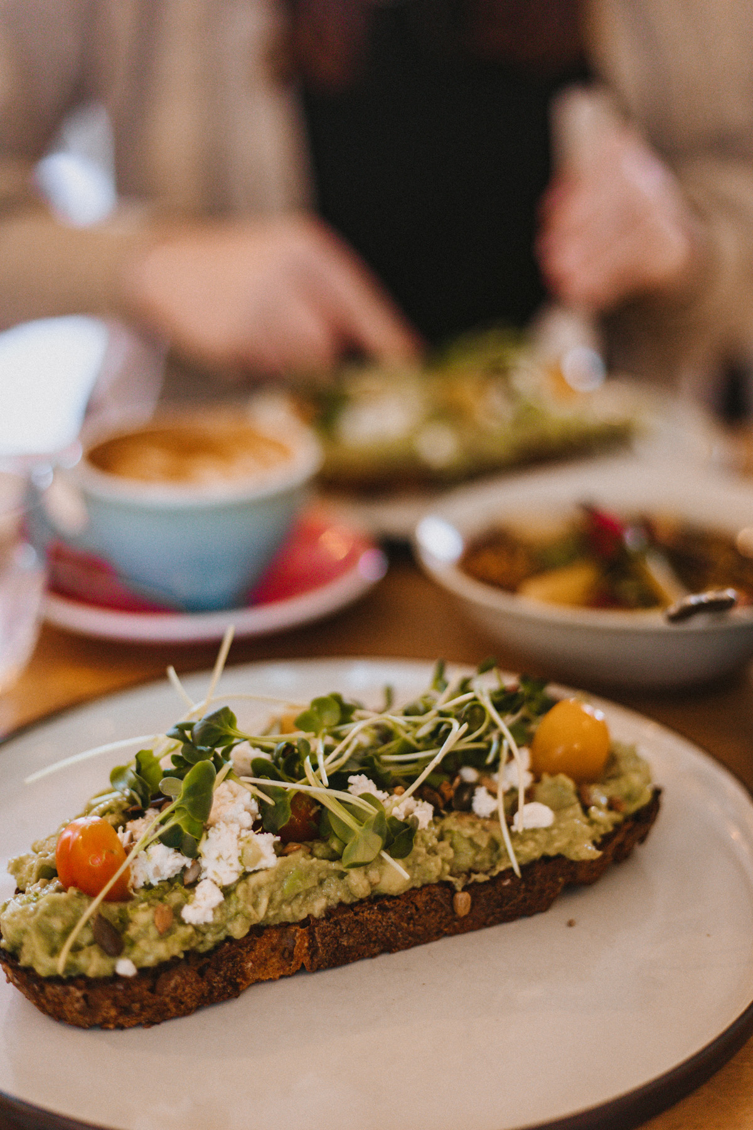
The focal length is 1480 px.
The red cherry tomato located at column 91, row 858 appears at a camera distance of 40.5 centimetres.
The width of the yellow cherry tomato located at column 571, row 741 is 2.3 centimetres.
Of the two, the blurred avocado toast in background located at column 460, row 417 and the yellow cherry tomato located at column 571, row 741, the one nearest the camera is the yellow cherry tomato.
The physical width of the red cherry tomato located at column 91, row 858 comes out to 2.5 centimetres.
